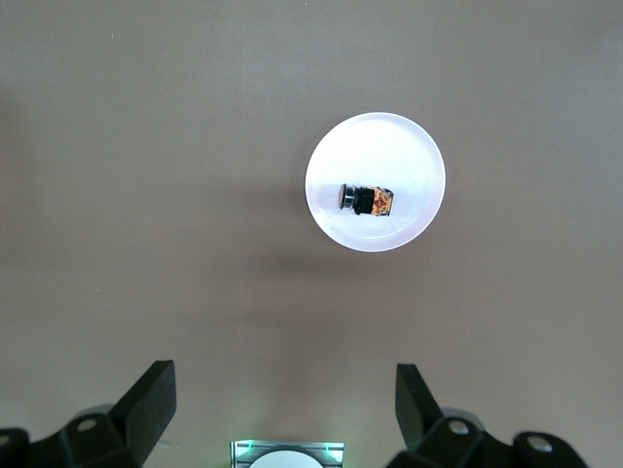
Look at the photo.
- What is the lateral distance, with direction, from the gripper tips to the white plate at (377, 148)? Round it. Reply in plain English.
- Just about 0.10 m right.
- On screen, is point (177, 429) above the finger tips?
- No.
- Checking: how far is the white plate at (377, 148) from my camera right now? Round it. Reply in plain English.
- 0.50 m or so.
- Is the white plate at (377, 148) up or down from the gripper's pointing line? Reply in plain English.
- You'd move up.
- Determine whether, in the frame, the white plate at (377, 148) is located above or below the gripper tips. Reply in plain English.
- The white plate at (377, 148) appears above the gripper tips in the frame.
